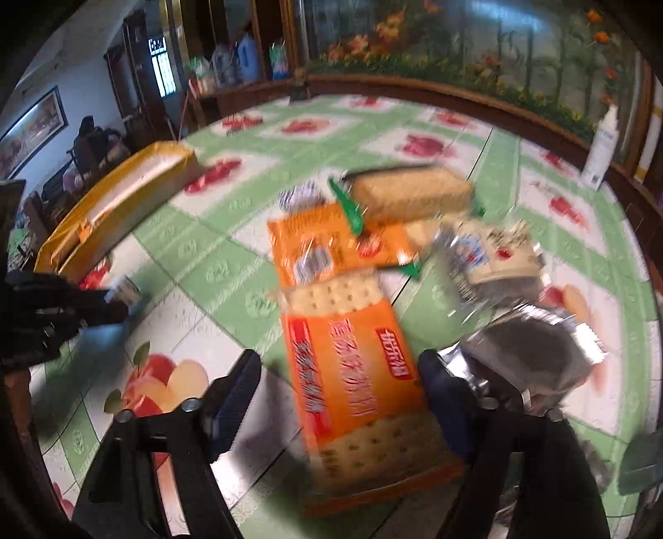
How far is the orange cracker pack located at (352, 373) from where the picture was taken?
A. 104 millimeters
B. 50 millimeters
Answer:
A.
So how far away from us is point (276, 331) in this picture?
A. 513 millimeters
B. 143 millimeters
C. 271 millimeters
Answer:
B.
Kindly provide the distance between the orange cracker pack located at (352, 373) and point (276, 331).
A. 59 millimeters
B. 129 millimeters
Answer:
A.
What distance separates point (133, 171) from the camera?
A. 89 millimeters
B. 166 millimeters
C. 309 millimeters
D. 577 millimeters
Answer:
C.
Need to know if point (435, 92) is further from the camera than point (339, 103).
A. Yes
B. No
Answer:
A.
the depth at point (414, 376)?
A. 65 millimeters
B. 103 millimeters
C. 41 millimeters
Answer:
B.
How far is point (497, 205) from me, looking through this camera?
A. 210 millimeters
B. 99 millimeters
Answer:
A.
